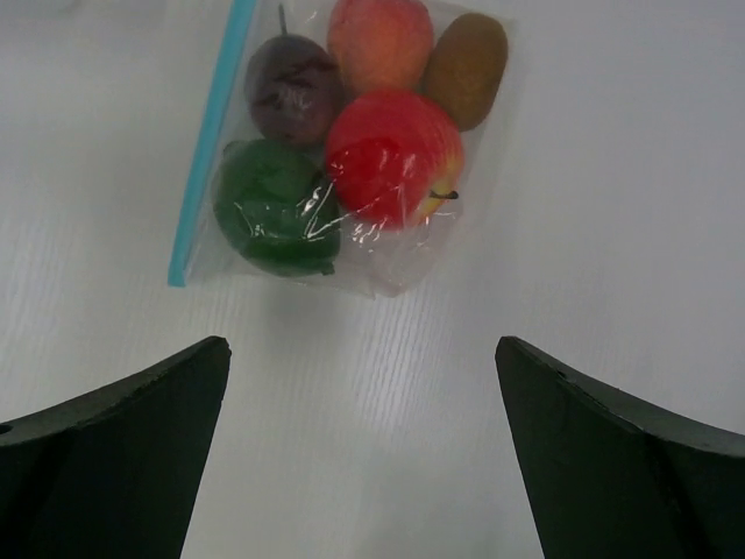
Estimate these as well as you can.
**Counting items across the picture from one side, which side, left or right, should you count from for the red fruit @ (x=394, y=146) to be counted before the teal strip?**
Right.

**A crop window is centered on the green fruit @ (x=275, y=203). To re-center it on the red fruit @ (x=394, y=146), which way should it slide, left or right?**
Right.

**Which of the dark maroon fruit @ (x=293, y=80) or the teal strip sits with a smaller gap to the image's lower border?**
The teal strip.

